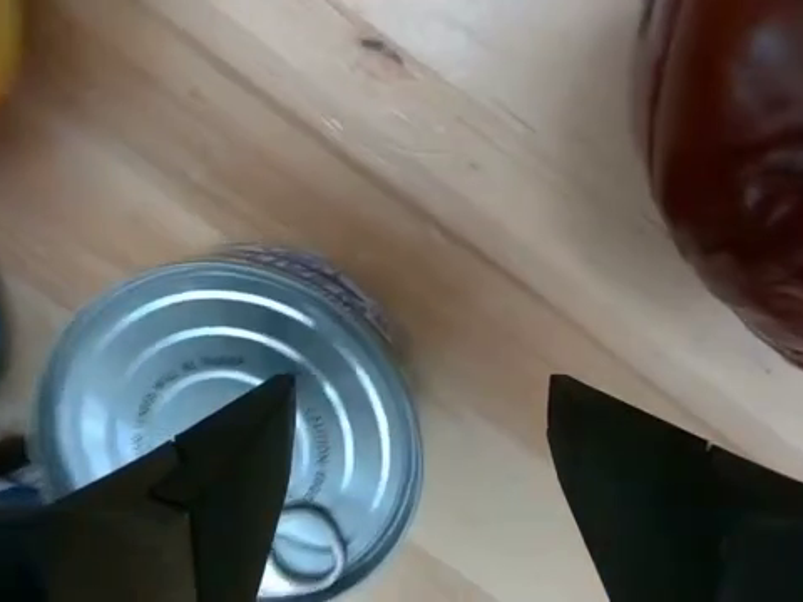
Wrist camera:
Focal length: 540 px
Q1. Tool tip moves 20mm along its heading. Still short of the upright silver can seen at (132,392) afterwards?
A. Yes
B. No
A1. B. No

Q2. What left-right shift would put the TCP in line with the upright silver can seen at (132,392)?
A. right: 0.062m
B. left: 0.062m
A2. B. left: 0.062m

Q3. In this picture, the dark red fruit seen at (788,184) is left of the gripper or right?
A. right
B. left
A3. A. right

